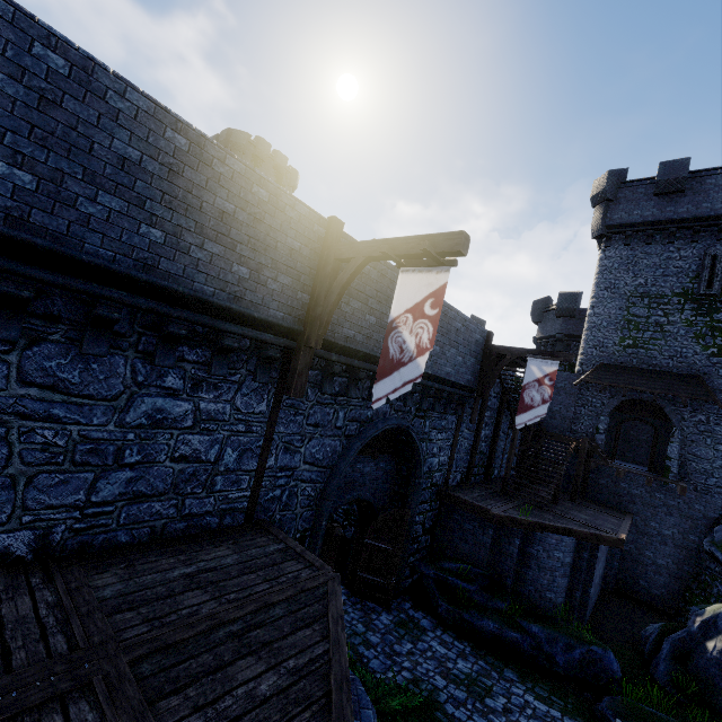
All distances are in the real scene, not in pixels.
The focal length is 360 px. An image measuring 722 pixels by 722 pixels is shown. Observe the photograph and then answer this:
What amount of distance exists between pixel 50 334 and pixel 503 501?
16053mm

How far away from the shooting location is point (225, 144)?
35281 millimetres

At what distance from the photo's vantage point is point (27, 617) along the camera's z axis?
435 cm

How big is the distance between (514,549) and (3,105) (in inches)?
670

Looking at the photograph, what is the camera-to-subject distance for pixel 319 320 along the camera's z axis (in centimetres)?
755

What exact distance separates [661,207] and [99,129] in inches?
1050

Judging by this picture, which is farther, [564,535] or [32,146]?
[564,535]

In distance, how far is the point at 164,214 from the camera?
18.1ft

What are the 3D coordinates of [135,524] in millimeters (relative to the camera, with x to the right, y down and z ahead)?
(-3926, 2843, 6297)

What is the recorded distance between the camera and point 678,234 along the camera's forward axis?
2027 cm

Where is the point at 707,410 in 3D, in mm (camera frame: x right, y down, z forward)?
(17507, 2477, 18219)

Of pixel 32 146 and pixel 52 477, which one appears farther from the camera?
pixel 52 477

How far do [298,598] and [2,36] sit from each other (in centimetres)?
830

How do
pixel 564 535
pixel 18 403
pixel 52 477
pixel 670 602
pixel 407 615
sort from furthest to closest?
pixel 670 602
pixel 564 535
pixel 407 615
pixel 52 477
pixel 18 403

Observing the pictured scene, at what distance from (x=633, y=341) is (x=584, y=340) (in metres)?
2.41

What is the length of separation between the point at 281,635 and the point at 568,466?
2132cm

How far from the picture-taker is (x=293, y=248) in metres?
7.38

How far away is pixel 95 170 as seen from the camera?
4.82 metres

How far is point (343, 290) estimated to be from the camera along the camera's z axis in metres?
7.43

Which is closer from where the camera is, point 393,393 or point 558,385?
point 393,393

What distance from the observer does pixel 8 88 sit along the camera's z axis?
4.13 metres

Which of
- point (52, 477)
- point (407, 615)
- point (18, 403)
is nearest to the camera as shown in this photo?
point (18, 403)

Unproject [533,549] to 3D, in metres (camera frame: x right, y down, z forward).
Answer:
(6.49, 7.13, 13.62)
